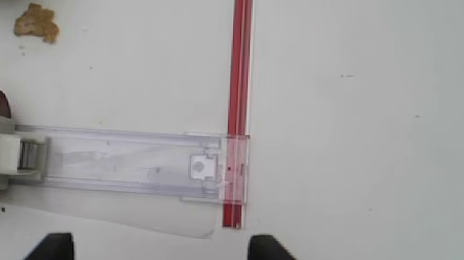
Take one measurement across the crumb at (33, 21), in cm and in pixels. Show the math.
Physical size ≈ 2.3 cm
Edge pixels: (18, 18), (57, 26)
Apparent size = √((57 − 18)² + (26 − 18)²) = 40 px
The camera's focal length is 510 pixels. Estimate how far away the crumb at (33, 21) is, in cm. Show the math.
Distance = focal length × physical size / apparent size = 510 × 2.3 / 40 = 29.3 cm
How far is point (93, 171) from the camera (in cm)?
28.9
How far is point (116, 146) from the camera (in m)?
0.289
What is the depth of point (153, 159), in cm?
28.8
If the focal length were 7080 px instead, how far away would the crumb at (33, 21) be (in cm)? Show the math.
Distance = focal length × physical size / apparent size = 7080 × 2.3 / 40 = 407.1 cm
